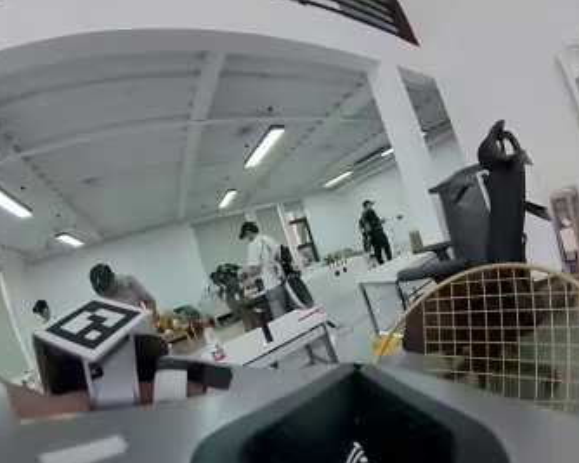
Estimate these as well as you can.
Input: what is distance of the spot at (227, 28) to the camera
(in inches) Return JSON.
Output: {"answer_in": 60.0}
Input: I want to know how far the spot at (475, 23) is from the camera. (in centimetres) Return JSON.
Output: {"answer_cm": 183.3}
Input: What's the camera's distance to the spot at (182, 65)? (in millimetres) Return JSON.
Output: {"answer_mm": 1978}
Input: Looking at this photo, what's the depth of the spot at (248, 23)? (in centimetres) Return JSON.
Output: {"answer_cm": 159.8}
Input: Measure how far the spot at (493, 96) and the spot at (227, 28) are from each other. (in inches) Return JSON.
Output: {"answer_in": 95.9}
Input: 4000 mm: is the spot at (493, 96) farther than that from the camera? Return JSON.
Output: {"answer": false}
